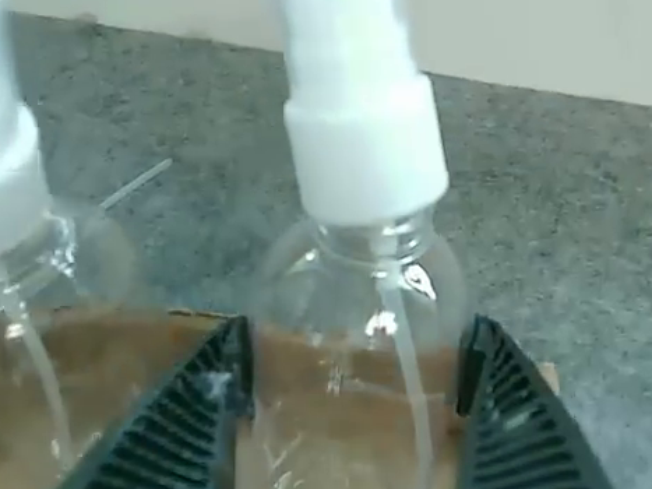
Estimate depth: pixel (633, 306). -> Estimated at 21.2 centimeters.
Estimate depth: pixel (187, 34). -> Estimated at 32.8 centimeters.
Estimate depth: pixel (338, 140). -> Estimated at 10.0 centimeters.
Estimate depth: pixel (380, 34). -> Estimated at 9.5 centimeters.
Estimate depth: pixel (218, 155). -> Estimated at 26.8 centimeters.
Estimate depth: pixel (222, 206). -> Estimated at 24.9 centimeters.
